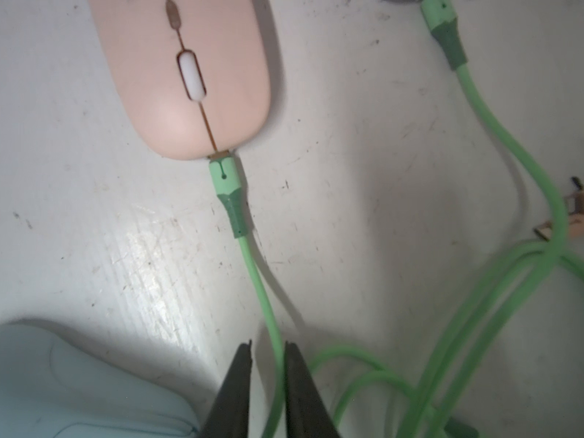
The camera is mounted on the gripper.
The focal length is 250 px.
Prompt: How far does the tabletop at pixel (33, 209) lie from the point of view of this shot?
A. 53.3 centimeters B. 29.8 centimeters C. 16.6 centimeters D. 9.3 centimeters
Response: D. 9.3 centimeters

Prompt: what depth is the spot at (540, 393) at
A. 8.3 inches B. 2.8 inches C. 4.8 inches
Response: C. 4.8 inches

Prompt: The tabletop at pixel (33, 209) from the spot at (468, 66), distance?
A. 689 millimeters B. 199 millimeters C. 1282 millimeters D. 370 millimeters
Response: B. 199 millimeters

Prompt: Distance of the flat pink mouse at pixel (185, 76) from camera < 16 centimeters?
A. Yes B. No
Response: A. Yes

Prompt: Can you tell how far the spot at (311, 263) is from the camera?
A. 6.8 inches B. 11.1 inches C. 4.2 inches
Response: C. 4.2 inches

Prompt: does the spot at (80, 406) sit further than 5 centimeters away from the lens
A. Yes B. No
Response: A. Yes

